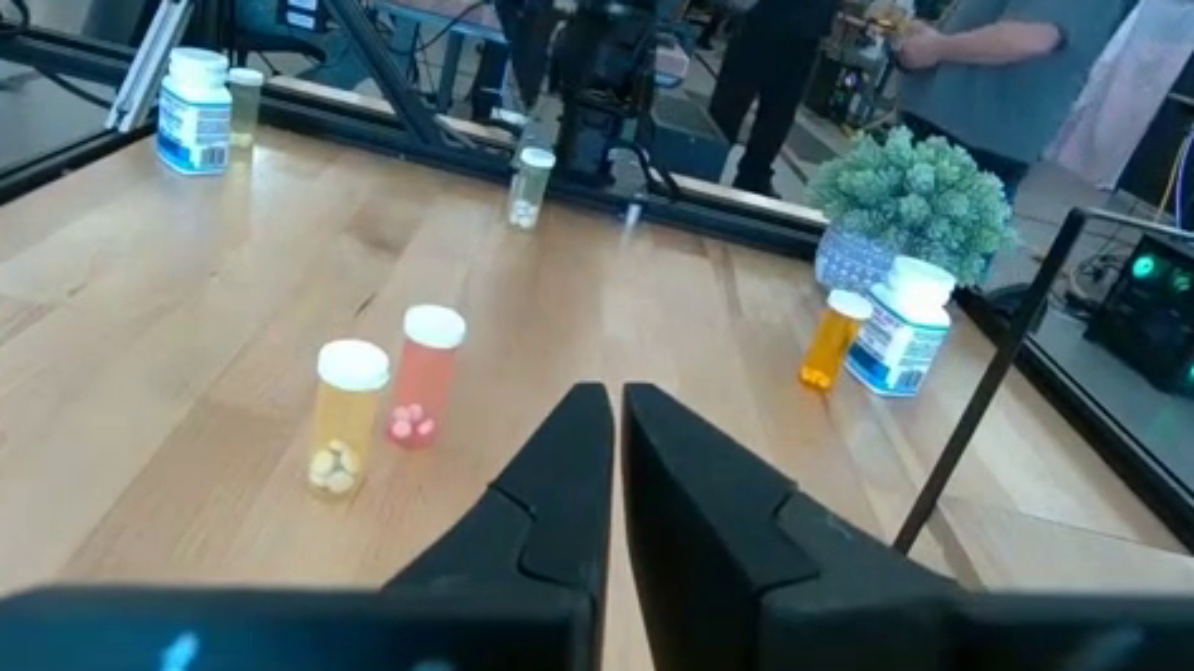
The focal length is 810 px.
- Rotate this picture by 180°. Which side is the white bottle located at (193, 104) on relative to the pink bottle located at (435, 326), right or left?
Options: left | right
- right
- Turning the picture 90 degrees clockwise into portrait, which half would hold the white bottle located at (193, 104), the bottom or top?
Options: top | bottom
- top
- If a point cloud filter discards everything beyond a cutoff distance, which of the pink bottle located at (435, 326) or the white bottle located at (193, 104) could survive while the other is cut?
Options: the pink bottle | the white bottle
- the pink bottle
